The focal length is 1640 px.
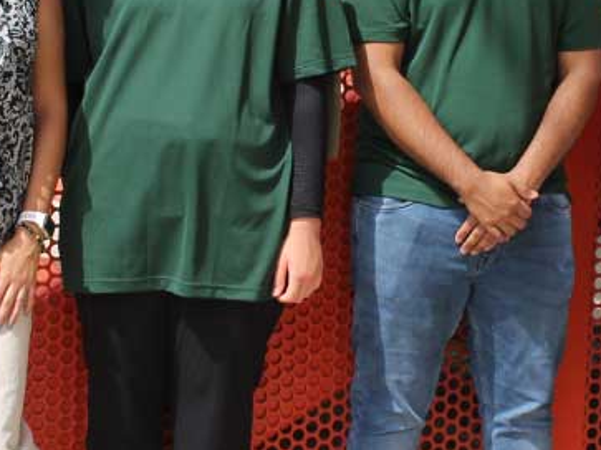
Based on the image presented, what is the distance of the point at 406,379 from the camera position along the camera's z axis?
401 centimetres

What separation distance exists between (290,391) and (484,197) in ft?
2.79

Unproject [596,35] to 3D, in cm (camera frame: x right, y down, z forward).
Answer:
(73, -47, 402)

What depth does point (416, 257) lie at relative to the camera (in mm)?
3931

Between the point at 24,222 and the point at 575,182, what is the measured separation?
151 centimetres

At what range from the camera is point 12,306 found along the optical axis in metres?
3.70

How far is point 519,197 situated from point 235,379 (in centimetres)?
79

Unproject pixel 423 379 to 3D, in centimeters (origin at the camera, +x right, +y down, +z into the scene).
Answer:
(30, 38, 405)

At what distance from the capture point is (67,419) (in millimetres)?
4241

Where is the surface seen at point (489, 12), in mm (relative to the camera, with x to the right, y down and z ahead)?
(451, -509, 3904)

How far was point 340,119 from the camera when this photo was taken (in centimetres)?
410

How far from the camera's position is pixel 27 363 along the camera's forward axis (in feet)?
12.6

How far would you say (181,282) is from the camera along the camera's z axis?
3.75 m

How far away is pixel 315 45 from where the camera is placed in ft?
12.3

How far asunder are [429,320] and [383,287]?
0.47 ft

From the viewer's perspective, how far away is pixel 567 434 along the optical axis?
4.51 m

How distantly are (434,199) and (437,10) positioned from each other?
0.45 m

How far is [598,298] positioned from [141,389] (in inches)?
61.5
